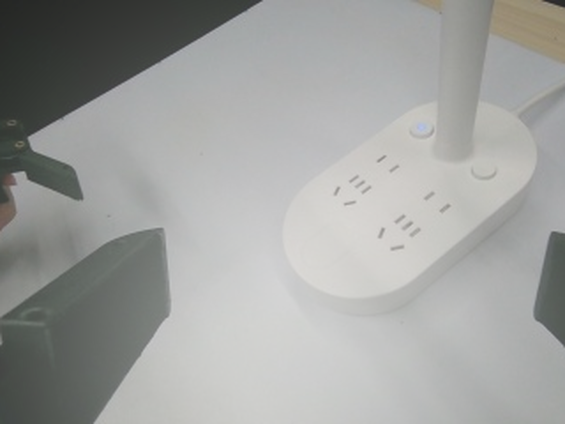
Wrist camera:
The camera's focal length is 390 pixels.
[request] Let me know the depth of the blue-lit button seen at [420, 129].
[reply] The camera is 25.8 cm from the blue-lit button seen at [420, 129].
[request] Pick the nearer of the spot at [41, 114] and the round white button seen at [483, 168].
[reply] That would be the round white button seen at [483, 168].
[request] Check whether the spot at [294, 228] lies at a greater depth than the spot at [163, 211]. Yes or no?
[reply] no
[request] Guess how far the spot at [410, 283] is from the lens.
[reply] The camera is 20.7 cm from the spot at [410, 283].
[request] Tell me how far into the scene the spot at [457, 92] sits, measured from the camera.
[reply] It's roughly 19.7 cm from the lens.
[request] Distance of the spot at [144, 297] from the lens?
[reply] The camera is 8.3 cm from the spot at [144, 297].
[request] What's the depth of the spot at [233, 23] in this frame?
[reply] 47.5 cm from the camera.
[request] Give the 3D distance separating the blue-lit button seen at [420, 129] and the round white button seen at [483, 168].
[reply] Estimated: 5.1 cm.
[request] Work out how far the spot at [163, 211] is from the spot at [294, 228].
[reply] I'd say 13.8 cm.
